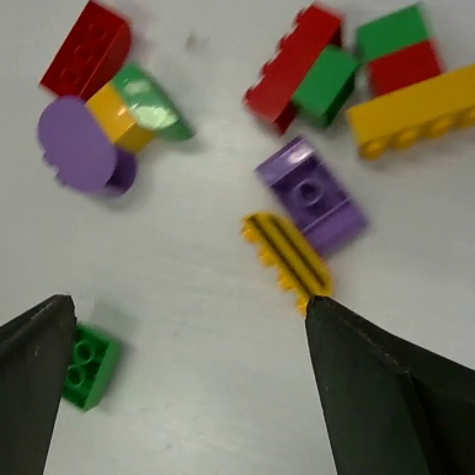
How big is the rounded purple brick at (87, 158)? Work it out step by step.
True size ≈ 6.7 cm
Endpoints: (43, 111), (120, 194)
Apparent size = √((120 − 43)² + (194 − 111)²) = 113 px
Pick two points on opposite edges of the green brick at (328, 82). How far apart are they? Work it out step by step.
True size ≈ 3.7 cm
Endpoints: (305, 117), (348, 54)
Apparent size = √((348 − 305)² + (117 − 54)²) = 76 px
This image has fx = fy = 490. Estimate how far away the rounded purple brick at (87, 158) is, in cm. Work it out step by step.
Distance from the camera = focal length × true size / apparent size = 490 × 6.7 / 113 = 29.1 cm
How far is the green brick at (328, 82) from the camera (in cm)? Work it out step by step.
Distance from the camera = focal length × true size / apparent size = 490 × 3.7 / 76 = 23.9 cm
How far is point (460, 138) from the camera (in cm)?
25.0
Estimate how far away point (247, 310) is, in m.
0.280
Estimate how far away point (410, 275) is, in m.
0.255
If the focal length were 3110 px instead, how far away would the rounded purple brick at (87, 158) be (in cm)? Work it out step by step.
Distance from the camera = focal length × true size / apparent size = 3110 × 6.7 / 113 = 184.4 cm
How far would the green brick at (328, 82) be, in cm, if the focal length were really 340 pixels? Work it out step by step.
Distance from the camera = focal length × true size / apparent size = 340 × 3.7 / 76 = 16.6 cm
